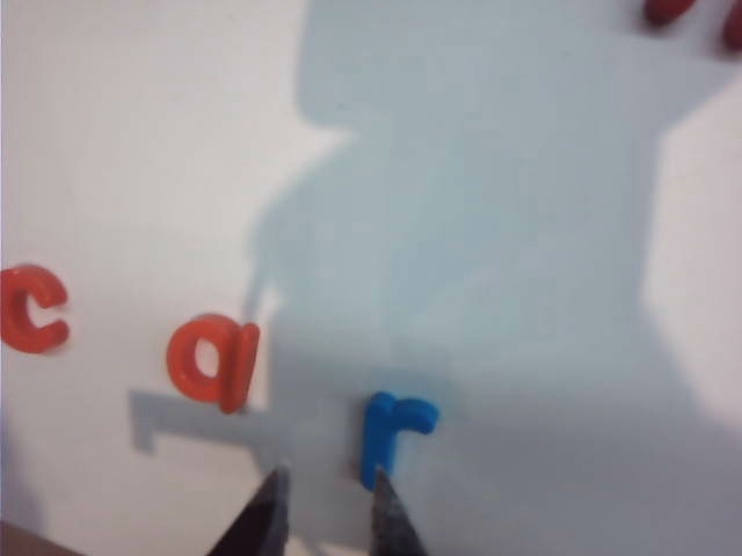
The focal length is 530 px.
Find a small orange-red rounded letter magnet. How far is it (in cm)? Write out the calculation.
Position in the image: (235, 342)
Edges: (200, 399), (221, 315)
Size in pixels = sqrt((221 - 200)^2 + (399 - 315)^2) = 87 px
Real size: about 2.2 cm
Depth = focal length * real size / size in pixels = 530 * 2.2 / 87 = 13.4 cm
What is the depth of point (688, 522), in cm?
11.3
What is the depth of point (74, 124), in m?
0.129
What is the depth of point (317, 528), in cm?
13.9
